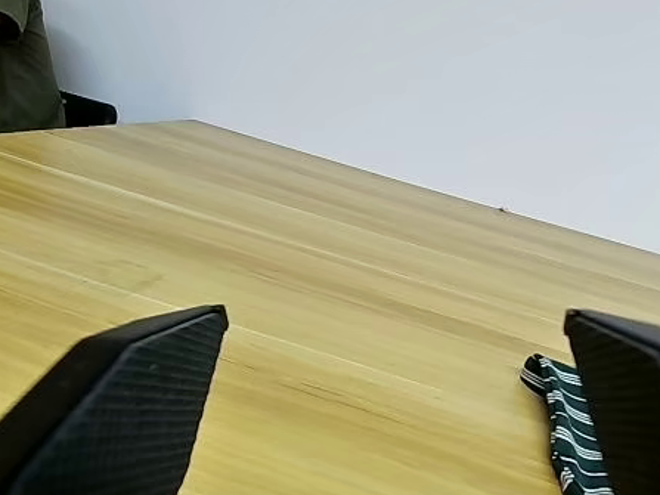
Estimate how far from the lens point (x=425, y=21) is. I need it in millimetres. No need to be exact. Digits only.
777
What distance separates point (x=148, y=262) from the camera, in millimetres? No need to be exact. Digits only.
404
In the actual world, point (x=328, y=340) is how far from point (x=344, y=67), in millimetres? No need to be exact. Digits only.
634
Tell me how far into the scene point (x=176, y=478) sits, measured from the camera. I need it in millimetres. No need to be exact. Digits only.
81
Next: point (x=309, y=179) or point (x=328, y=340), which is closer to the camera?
point (x=328, y=340)
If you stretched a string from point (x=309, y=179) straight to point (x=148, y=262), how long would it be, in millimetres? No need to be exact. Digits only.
380
